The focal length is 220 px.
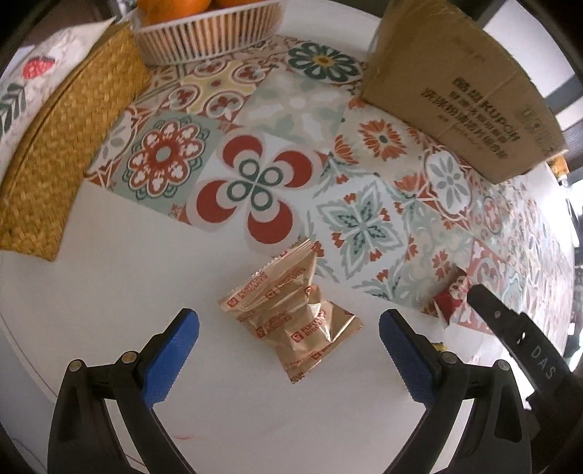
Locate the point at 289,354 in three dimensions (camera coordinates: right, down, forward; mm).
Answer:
(0, 69, 134)

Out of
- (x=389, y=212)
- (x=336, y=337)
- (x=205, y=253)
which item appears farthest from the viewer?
(x=389, y=212)

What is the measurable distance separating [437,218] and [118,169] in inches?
12.49

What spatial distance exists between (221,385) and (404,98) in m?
0.31

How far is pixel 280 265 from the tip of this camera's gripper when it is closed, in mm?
25

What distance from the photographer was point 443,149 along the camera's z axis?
0.20m

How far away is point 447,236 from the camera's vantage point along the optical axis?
186mm

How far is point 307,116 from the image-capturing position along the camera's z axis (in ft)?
0.61

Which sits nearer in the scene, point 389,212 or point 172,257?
point 172,257

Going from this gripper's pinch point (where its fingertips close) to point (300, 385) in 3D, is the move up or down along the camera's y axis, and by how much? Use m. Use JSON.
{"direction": "down", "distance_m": 0.073}

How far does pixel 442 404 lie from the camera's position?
0.04m

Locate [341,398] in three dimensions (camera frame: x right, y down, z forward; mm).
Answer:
(44, 125, 153)

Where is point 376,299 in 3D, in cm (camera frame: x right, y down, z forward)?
(7.1, 4.2, 16.8)

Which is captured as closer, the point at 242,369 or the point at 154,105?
the point at 242,369

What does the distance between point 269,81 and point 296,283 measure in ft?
0.69

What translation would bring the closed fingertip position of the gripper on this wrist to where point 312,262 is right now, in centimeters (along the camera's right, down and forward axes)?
(1.4, -2.6, 0.3)

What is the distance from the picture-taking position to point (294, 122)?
0.605 feet

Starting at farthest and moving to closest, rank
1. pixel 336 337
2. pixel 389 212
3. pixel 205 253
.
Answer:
pixel 389 212 → pixel 205 253 → pixel 336 337

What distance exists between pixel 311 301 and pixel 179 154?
6.41 inches

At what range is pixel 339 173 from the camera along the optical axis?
180mm

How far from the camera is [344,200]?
0.18 metres

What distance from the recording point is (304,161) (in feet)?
0.59

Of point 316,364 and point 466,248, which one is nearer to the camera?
point 316,364

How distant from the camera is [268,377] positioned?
150mm

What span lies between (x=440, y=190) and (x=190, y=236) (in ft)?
0.80

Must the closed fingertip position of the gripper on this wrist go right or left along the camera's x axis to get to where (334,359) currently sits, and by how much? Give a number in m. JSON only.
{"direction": "right", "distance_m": 0.036}

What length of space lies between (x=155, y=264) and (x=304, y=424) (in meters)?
0.18
